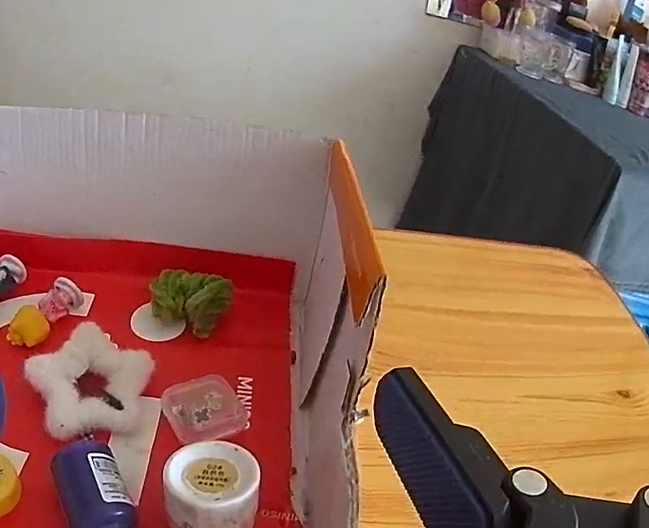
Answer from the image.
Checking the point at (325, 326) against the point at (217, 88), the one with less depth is the point at (325, 326).
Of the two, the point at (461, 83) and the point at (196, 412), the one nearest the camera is the point at (196, 412).
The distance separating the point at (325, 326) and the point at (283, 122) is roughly 105.2 centimeters.
